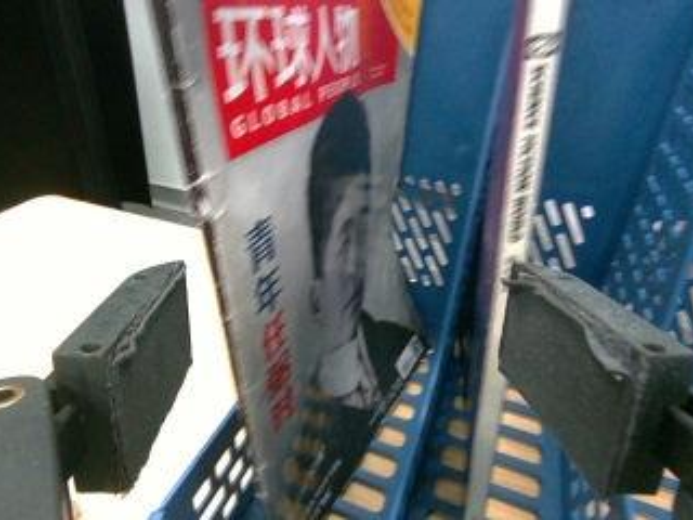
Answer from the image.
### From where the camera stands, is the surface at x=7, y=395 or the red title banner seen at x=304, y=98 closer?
The surface at x=7, y=395 sits closer.

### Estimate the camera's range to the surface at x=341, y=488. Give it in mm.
Estimated at 278 millimeters.

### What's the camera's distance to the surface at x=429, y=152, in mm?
321 millimeters.

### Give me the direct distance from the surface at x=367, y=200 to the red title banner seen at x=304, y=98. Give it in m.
The distance is about 0.112 meters.

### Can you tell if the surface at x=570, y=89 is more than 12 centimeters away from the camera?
Yes.

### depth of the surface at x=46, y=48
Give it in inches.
Close to 54.9 inches.

